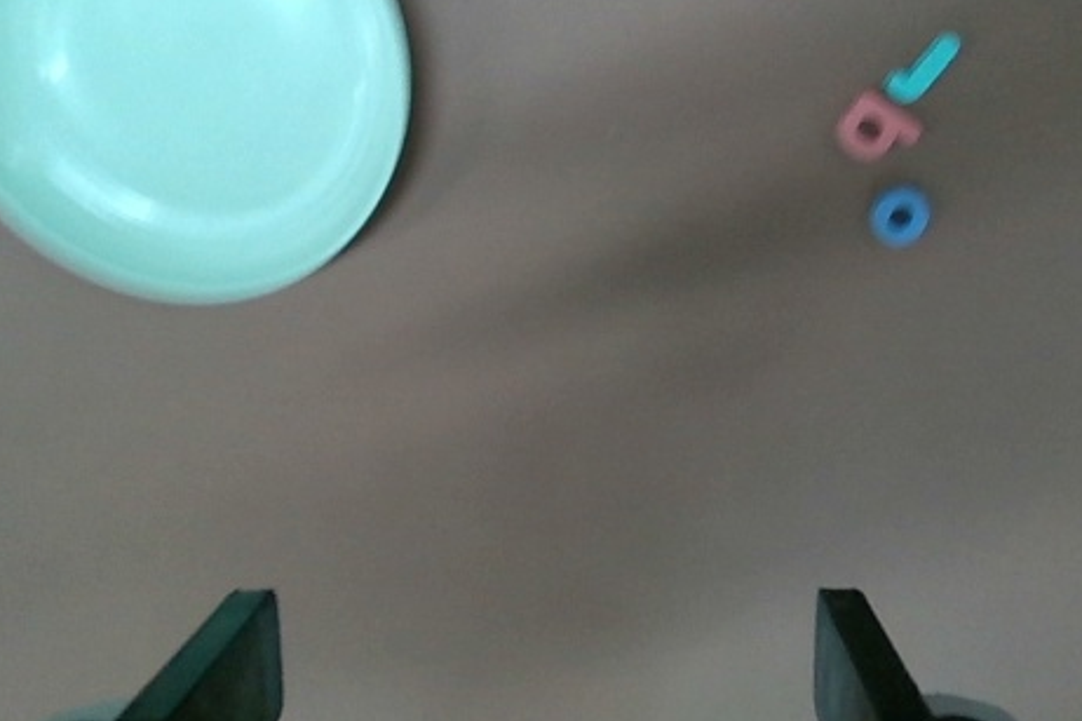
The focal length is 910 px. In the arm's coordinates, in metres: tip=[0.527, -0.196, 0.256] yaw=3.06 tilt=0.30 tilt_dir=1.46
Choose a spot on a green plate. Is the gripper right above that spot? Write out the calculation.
Green plate: at (163, 45)
Going straight down, the gripper lands at: (587, 186)
Offset right in the picture: about -0.177 m
Offset up in the picture: about 0.066 m
Picture right, in the arm's axes = (cos(yaw), sin(yaw)) = (cos(3.06), sin(3.06)) = (-0.997, 0.082)
Picture up, in the arm's axes = (-sin(yaw), cos(yaw)) = (-0.082, -0.997)
Move = offset right * picture right + offset up * picture up = -0.177 * (-0.997, 0.082) + 0.066 * (-0.082, -0.997) = (0.171, -0.080) m
New position = tip + move = (0.527, -0.196) + (0.171, -0.080) = (0.698, -0.276) m
Distance to move = sqrt(0.171^2 + (-0.080)^2) = 0.189 m
Lined up (within 0.02 m)? 0.189 >= 0.02, so no
